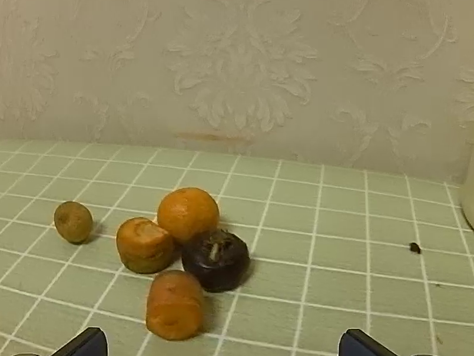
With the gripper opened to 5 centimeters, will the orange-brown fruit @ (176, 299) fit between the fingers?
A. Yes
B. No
A

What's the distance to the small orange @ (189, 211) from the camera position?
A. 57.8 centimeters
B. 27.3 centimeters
B

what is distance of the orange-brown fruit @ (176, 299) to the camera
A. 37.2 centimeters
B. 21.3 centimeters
B

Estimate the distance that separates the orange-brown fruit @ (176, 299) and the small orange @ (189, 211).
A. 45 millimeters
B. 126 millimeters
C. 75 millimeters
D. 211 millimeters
C

